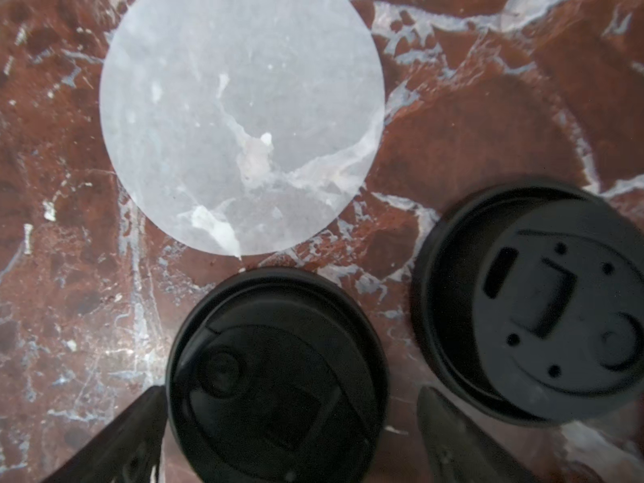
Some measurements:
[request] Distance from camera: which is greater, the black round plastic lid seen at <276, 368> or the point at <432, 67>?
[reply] The point at <432, 67>.
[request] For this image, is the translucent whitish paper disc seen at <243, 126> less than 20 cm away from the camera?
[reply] Yes.
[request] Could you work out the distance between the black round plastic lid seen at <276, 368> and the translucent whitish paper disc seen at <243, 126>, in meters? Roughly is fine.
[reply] Around 0.09 m.
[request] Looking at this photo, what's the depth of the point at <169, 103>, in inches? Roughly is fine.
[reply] Around 4 in.
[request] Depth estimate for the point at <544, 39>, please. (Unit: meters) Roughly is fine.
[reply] Around 0.13 m.
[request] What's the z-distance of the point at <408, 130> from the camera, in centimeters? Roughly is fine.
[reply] Around 12 cm.
